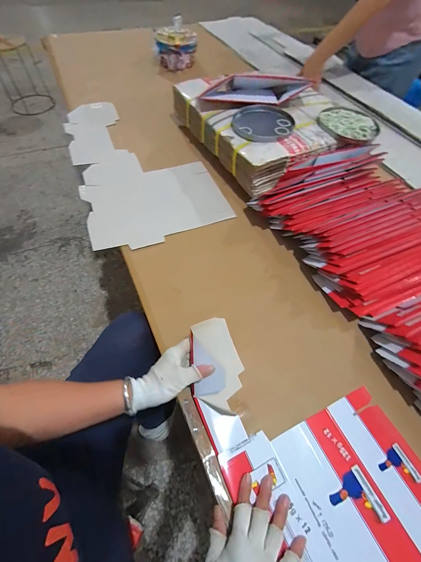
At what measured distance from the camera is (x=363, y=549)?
0.362 meters

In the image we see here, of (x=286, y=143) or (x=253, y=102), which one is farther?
(x=253, y=102)

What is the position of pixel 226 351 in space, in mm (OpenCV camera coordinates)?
(29, 130, 489)

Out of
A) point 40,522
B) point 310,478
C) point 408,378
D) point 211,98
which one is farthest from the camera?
point 211,98

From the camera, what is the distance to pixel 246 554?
13.06 inches

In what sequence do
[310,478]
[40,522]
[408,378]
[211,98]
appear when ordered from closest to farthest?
[40,522]
[310,478]
[408,378]
[211,98]

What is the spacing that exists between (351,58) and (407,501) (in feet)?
5.251

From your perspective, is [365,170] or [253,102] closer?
[365,170]

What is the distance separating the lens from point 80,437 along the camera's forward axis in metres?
0.416

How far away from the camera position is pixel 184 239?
0.661 meters

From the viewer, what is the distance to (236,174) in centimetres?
72.4

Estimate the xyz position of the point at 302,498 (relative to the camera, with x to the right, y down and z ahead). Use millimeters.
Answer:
(136, 320, 389)

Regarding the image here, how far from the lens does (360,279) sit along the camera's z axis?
20.42 inches

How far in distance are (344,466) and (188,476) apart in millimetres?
763

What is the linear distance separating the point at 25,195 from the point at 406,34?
2.204 m

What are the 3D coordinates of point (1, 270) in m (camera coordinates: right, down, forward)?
(-1.157, -0.056, 1.461)

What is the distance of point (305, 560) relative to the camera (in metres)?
0.352

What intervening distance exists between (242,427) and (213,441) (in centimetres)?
5.0

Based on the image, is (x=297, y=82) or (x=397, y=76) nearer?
(x=297, y=82)

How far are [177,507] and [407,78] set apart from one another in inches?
77.77

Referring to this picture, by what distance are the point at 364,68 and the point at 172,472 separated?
188.4 cm

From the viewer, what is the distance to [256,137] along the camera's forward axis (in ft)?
2.269

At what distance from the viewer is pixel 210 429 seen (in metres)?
0.427
